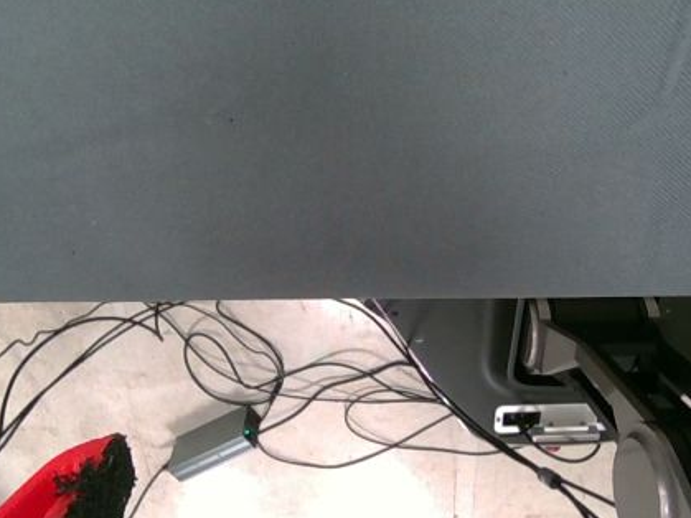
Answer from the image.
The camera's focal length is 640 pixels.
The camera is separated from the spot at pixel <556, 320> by eight hundred twenty-five millimetres.
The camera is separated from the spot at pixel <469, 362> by nine hundred forty-two millimetres.
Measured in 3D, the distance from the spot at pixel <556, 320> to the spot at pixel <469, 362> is one hundred sixty-five millimetres.
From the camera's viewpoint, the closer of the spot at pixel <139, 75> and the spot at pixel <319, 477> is the spot at pixel <139, 75>.
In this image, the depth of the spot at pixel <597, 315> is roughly eight hundred twenty-three millimetres.
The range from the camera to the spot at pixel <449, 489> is one thousand five hundred fifteen millimetres.
